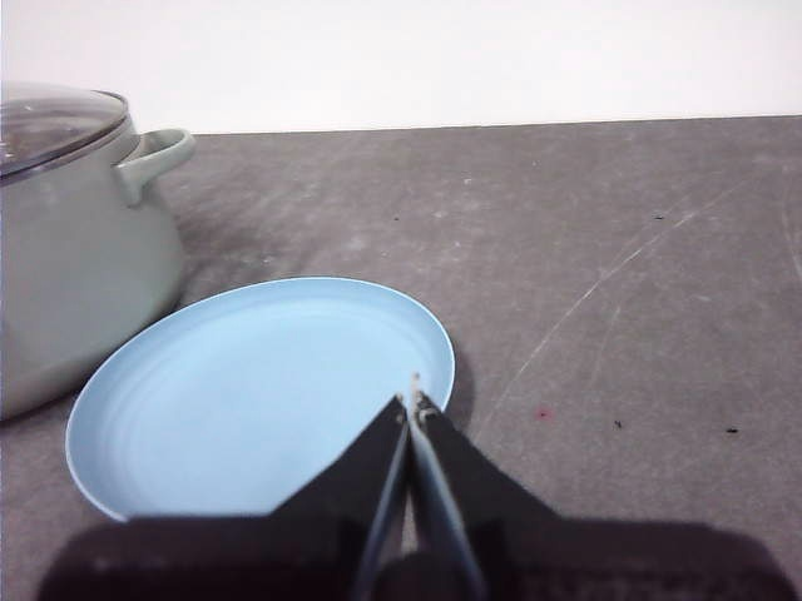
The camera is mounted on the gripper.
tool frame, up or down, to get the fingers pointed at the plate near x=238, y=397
Down.
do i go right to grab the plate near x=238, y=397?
No.
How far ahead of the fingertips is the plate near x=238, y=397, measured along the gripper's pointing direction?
16.2 centimeters.
